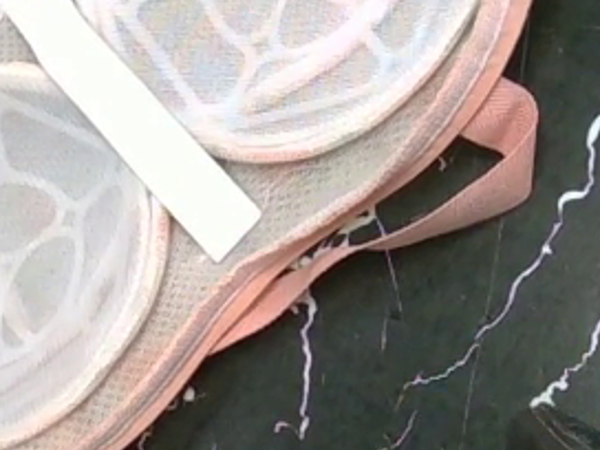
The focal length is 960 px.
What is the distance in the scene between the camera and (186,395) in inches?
12.47

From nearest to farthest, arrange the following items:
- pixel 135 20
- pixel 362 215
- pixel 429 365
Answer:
pixel 429 365 < pixel 362 215 < pixel 135 20

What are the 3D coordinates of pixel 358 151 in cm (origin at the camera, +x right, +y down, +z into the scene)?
(1.7, -2.2, 29.6)

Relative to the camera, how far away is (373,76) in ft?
0.996

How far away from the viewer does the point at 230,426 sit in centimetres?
30.7

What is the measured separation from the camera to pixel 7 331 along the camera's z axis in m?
0.343

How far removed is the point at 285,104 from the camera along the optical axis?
0.316 metres

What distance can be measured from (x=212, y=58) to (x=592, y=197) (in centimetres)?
13.7

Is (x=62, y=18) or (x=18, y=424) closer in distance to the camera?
(x=18, y=424)

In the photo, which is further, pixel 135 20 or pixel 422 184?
pixel 135 20

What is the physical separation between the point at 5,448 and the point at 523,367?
16.8 cm

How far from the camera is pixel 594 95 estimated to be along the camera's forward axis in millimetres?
291

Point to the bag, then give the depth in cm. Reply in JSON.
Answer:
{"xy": [87, 239], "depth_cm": 33.9}

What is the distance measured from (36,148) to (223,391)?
0.117 m

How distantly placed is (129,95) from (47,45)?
43 mm

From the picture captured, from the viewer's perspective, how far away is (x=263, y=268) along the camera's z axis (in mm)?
305

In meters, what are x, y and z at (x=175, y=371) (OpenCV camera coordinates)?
(-0.040, 0.047, 0.303)

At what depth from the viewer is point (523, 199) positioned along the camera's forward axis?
29.0 centimetres
